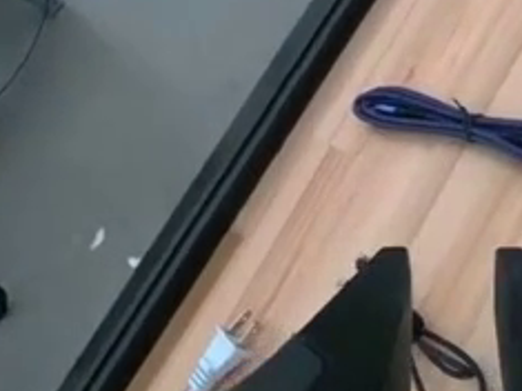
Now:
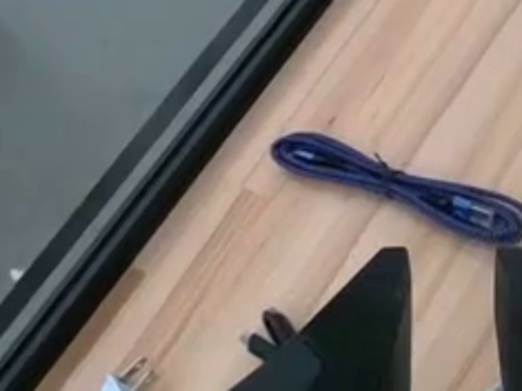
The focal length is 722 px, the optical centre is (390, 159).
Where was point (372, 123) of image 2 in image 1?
[452, 67]
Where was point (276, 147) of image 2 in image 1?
[358, 103]
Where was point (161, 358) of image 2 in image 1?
[264, 310]
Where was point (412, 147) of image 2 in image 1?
[493, 86]
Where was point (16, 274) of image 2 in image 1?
[134, 261]
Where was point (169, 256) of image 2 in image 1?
[265, 215]
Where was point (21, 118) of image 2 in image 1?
[126, 116]
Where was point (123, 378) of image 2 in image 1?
[231, 331]
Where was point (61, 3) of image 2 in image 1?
[152, 4]
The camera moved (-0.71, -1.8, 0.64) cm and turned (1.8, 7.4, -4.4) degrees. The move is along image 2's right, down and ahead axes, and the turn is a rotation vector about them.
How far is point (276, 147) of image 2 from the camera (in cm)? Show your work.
Same point in image 1: (358, 103)
Lens distortion: small
Without the rotation = (358, 103) rotated by (-1.8, -7.4, 4.4) degrees = (267, 119)
Parallax in y = 119 - 147 = -28 px
Pixels from centre = 119 - 159 = -40 px
Depth = (focal length * move down - pixels from centre * move ahead) / parallax = (722 * (-1.8) - (-40) * 0.64) / (-28) = (-1299.6 - (-25.6)) / (-28) = -1274 / (-28) = 45.5 cm
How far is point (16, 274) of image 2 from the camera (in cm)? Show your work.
Same point in image 1: (134, 261)
Lens distortion: small
Without the rotation = (134, 261) rotated by (-1.8, -7.4, 4.4) degrees = (13, 266)
Parallax in y = 266 - 274 = -8 px, too small to triangulate
Depth by eye ≈ 167.6 cm
